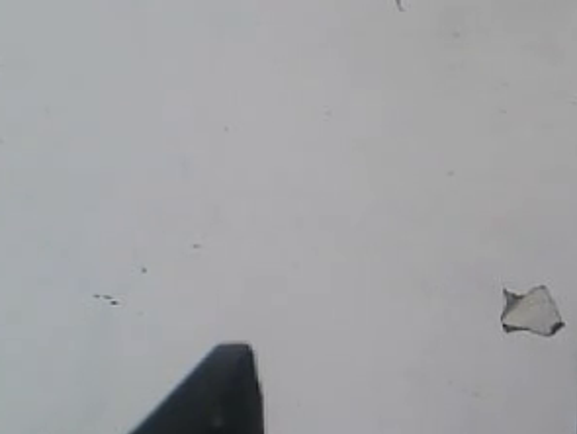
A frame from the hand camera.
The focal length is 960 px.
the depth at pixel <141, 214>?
around 38.2 cm
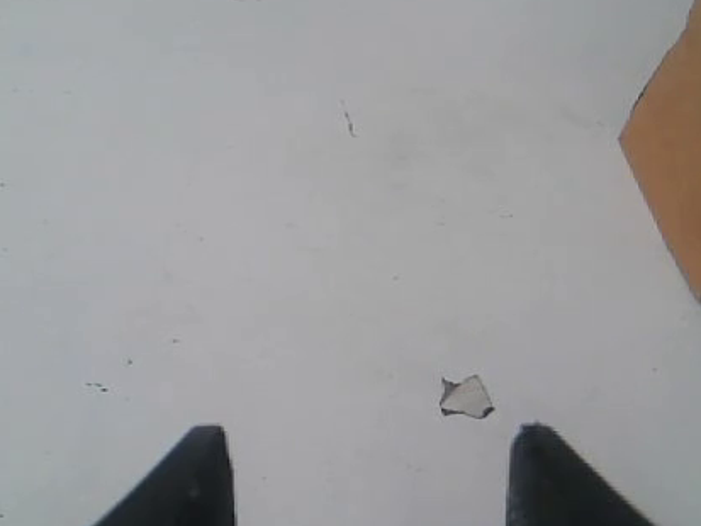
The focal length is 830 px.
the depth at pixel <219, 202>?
around 44.5 cm
